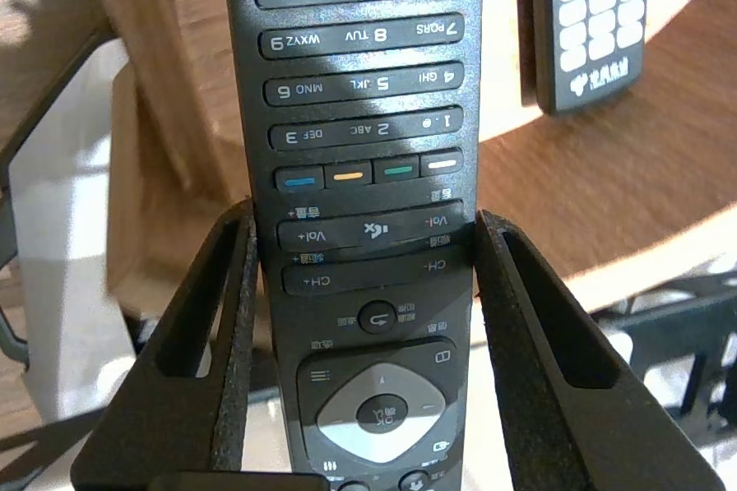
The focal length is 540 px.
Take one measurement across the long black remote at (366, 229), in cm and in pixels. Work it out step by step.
Real size ≈ 4.2 cm
Edge pixels: (258, 229), (471, 229)
Apparent size = 471 - 258 = 213 px
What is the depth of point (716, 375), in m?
0.397
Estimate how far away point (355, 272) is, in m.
0.106
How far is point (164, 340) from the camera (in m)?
0.077
